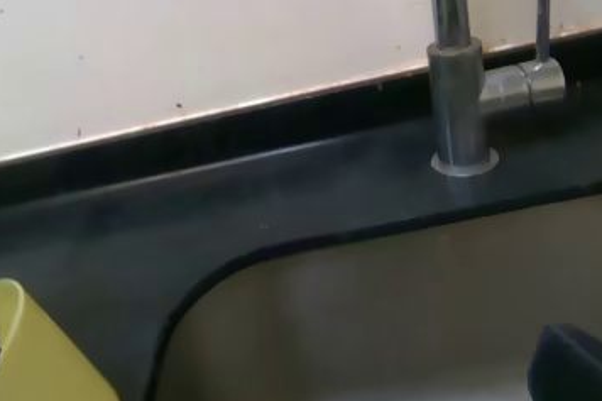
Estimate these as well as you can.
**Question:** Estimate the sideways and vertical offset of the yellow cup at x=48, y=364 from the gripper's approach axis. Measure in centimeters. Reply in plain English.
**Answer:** The alignment correction needed for the yellow cup at x=48, y=364 in the end effector's frame is 9.1 cm to the left and 11.1 cm down.

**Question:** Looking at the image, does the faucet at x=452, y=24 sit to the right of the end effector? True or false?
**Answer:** True.

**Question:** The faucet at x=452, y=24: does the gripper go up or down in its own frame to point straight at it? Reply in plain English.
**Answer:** For pointing at the faucet at x=452, y=24, the required vertical shift in the end effector's frame is down.

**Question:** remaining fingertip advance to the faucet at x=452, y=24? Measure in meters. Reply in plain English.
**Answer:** The forward distance from the fingertips along the gripper's pointing direction to the faucet at x=452, y=24 is 0.322 m.

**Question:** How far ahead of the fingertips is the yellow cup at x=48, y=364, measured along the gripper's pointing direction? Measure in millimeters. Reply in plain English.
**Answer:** Along the gripper's pointing direction, the yellow cup at x=48, y=364 lies ahead of the fingertips by 87 mm.

